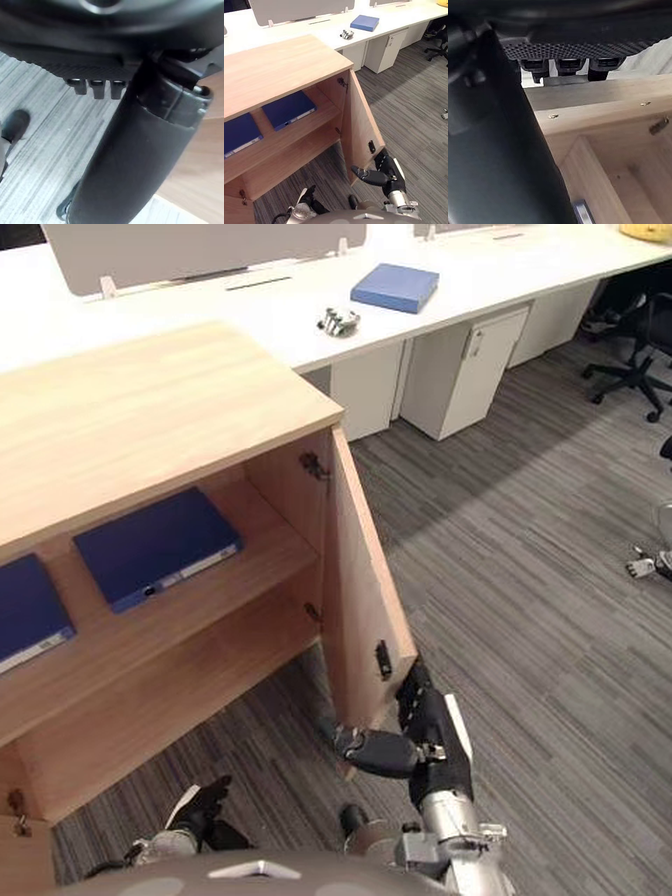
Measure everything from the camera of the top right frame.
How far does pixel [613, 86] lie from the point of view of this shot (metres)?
0.149 m.

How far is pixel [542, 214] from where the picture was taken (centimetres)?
Close to 6.2 cm.

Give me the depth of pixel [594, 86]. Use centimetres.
Somewhere near 14.1 cm.

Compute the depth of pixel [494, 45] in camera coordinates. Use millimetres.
Estimated at 53 mm.

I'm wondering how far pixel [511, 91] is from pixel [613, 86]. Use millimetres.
approx 104 mm

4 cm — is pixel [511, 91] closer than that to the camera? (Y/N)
N

